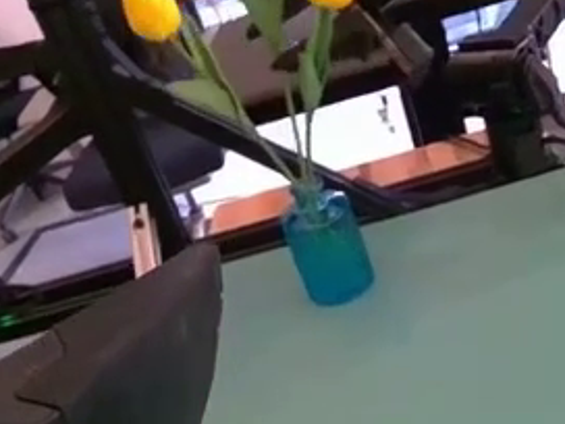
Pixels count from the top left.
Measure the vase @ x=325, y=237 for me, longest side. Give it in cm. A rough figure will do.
11 centimeters
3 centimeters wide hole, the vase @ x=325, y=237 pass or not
No
